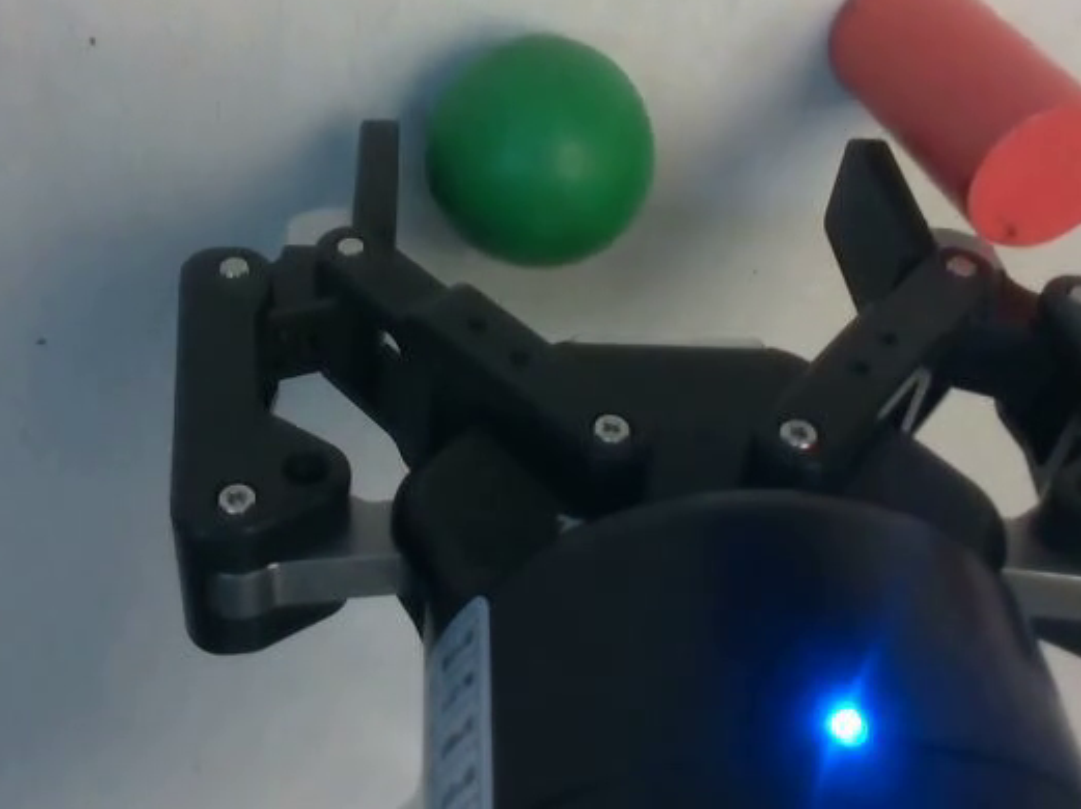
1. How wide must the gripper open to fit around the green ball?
It measures about 4.1 centimeters.
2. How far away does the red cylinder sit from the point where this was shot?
It's roughly 21.2 centimeters from the lens.
